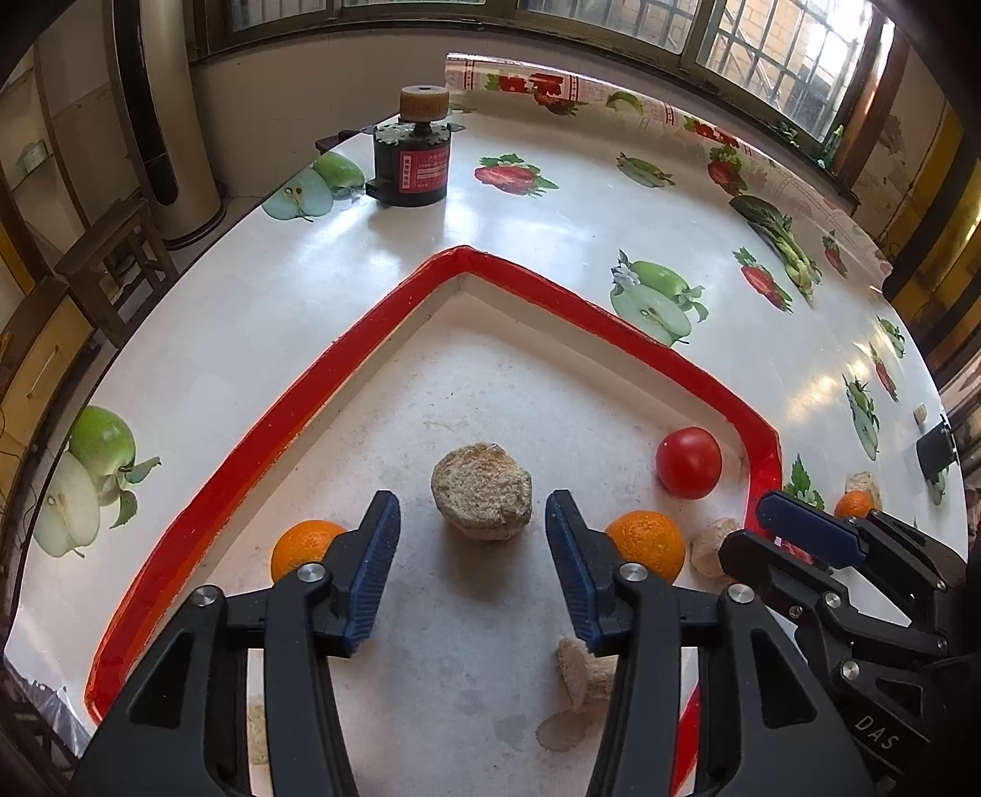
(1) Can I get the width of the tan round chunk seen at <482, 491>?
(A) 0.02 m (B) 0.04 m
Solution: B
(2) camera to the tomato seen at <690, 458> distance pls
(A) 0.63 m (B) 0.38 m (C) 0.23 m (D) 0.14 m
Solution: D
(3) What distance is the tan round chunk seen at <482, 491> from the camera at?
(A) 0.05 m (B) 0.12 m (C) 0.08 m
Solution: B
